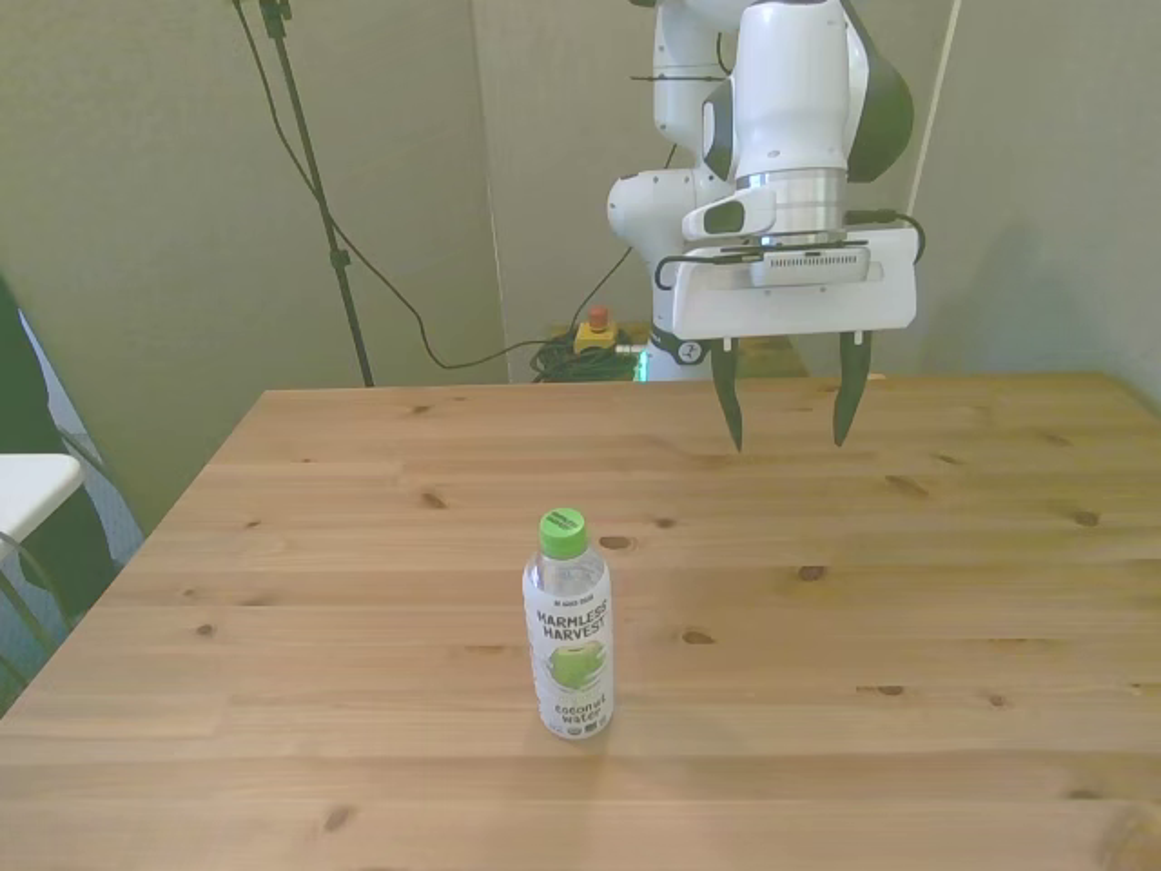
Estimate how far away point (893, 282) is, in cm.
56.9
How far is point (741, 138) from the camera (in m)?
0.558
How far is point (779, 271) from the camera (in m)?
0.574
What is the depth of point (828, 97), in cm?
52.0
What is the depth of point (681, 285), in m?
0.572
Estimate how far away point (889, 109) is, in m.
0.595
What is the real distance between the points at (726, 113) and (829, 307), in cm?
18.1
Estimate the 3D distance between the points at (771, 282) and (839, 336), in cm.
7.6
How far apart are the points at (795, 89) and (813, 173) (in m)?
0.060
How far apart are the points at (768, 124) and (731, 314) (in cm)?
14.4
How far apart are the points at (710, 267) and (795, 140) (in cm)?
11.0
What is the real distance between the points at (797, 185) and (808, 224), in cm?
2.9
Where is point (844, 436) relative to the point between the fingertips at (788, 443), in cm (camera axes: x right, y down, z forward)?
4.4, -0.6, -1.5
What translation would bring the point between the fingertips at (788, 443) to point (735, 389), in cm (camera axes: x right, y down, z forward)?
-5.0, -4.6, -2.0
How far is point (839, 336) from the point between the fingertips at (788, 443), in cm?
10.0
